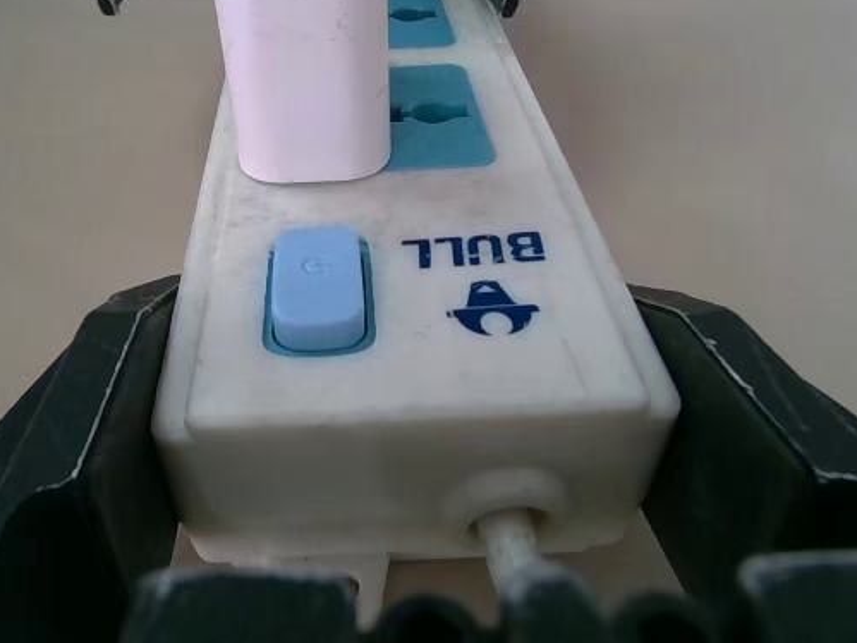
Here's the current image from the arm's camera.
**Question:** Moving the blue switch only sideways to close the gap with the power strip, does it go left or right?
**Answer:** right

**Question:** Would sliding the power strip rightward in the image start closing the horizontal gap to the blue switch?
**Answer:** no

